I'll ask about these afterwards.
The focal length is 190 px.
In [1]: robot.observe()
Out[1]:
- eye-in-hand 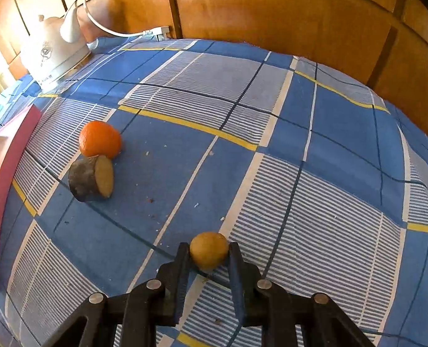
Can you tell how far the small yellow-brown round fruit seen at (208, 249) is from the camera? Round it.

4 in

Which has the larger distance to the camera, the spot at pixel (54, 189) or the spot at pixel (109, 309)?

the spot at pixel (54, 189)

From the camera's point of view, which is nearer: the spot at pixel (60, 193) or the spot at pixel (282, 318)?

the spot at pixel (282, 318)

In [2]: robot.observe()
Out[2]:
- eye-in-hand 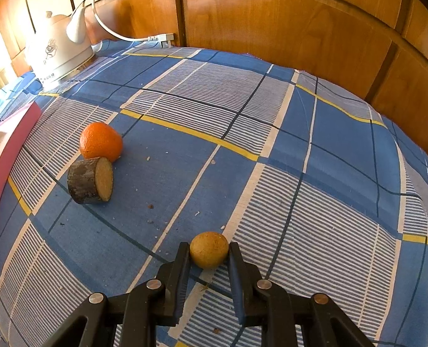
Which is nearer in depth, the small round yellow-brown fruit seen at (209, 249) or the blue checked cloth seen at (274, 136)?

the small round yellow-brown fruit

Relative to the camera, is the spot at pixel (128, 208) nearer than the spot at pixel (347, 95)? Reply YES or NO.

YES

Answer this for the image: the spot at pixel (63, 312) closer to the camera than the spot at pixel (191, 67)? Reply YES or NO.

YES

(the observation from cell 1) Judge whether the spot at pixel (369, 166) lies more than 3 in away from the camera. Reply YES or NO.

YES

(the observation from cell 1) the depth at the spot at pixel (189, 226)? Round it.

5 in

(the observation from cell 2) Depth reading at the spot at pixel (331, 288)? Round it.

4 in

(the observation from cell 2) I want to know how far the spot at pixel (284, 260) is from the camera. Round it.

5 in

